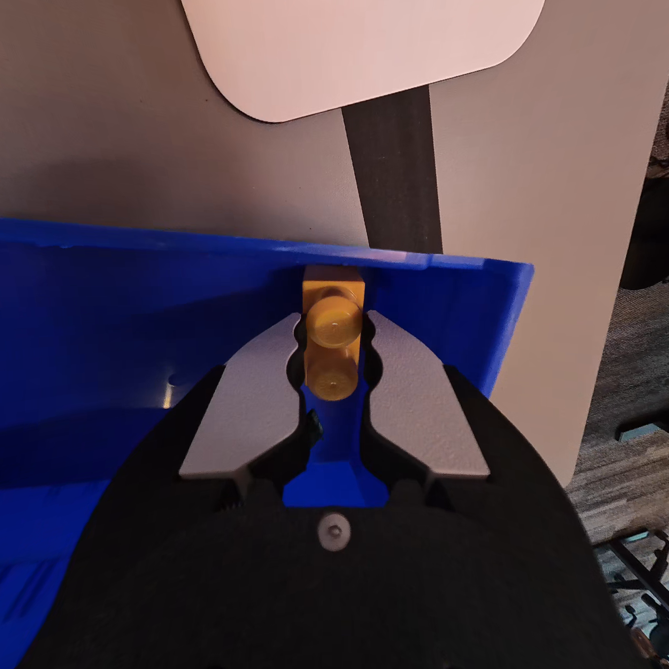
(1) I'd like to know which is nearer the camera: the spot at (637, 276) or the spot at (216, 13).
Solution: the spot at (216, 13)
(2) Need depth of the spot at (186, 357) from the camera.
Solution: about 18.5 centimetres
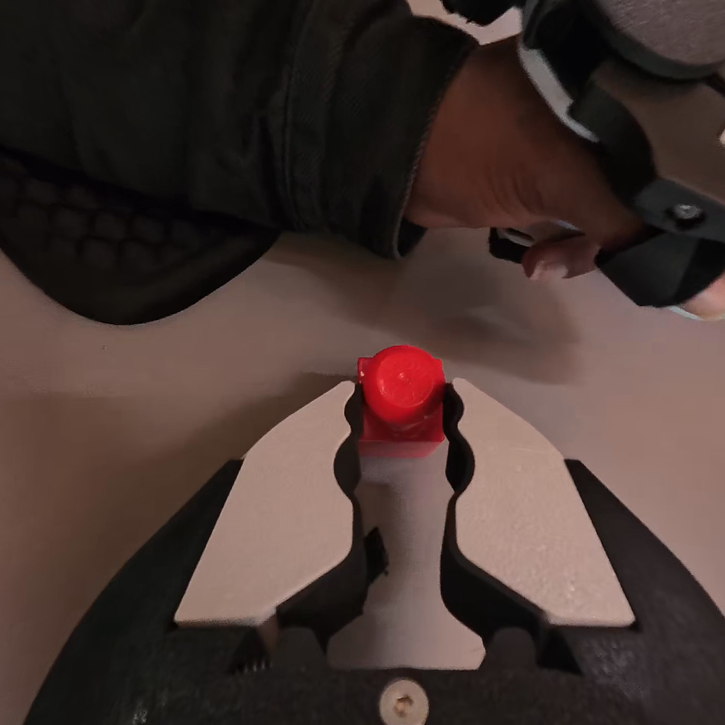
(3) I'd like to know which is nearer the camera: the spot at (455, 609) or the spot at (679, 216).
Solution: the spot at (455, 609)
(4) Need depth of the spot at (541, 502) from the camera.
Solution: about 7.6 centimetres
